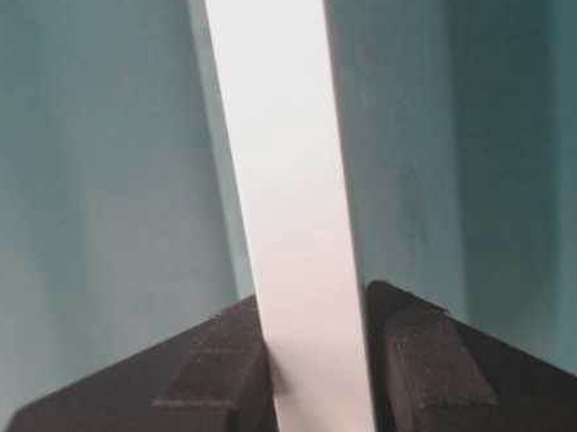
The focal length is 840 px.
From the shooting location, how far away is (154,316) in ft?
1.009

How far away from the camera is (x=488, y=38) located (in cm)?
26.0

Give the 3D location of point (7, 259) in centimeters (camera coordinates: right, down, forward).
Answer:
(-10.0, 1.6, 30.5)

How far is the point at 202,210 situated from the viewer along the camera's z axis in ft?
0.957

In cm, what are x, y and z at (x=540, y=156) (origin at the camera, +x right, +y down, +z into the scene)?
(8.2, -1.9, 27.2)

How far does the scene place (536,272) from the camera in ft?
0.936

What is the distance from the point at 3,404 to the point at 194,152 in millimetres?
130

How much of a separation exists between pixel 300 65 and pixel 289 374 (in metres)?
0.045

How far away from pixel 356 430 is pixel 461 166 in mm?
167

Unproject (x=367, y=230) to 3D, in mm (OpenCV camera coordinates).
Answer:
(27, 5, 289)

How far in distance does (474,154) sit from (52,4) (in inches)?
5.58

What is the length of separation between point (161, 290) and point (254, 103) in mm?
202

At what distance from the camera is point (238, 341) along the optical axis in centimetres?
11.2

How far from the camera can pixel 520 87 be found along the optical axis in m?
0.265

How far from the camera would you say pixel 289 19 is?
0.107 m

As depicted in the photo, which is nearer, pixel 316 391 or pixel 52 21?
pixel 316 391

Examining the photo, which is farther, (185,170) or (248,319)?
(185,170)

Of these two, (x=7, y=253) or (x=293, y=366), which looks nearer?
(x=293, y=366)

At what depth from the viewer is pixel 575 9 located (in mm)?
253

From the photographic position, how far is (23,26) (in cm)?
27.2

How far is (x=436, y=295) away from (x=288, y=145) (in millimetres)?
193
